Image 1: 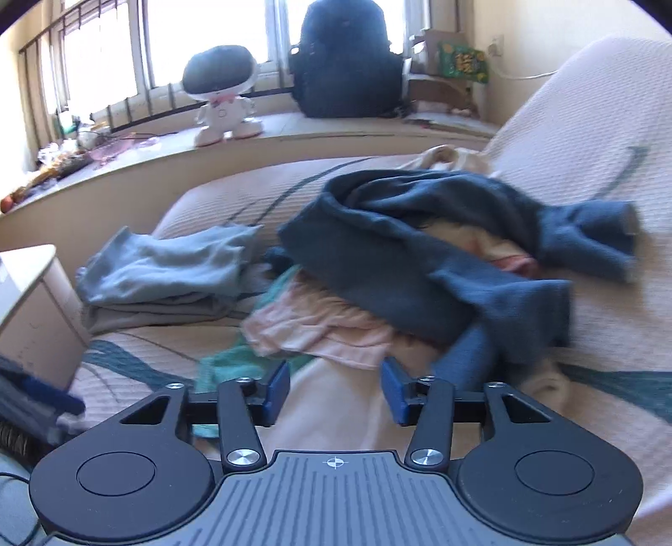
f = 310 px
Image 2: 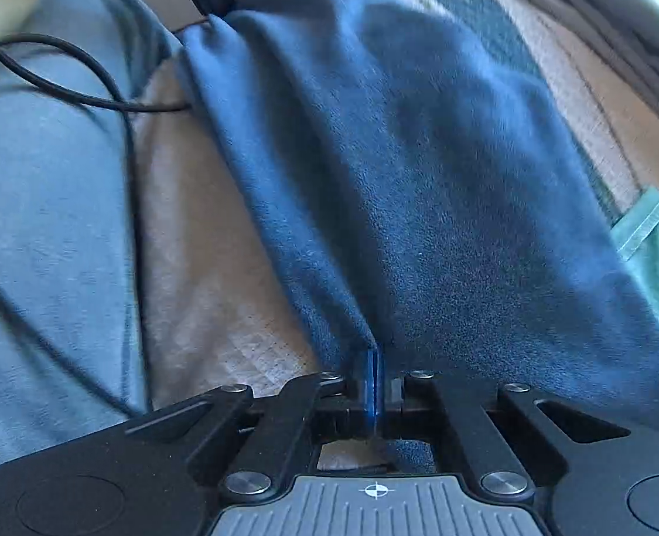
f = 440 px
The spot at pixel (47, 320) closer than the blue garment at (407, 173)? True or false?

True.

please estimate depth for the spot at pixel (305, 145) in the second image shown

Its depth is about 17.4 cm.

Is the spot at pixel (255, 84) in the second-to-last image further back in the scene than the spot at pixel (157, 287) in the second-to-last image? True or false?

True.

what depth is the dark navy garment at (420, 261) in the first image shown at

Approximately 25.6 cm.

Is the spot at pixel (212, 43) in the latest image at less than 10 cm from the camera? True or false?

False.

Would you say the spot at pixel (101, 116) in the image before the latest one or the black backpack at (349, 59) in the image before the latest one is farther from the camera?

The spot at pixel (101, 116) in the image before the latest one lies farther out.

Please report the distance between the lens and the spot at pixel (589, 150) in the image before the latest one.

Its depth is about 21.8 cm.

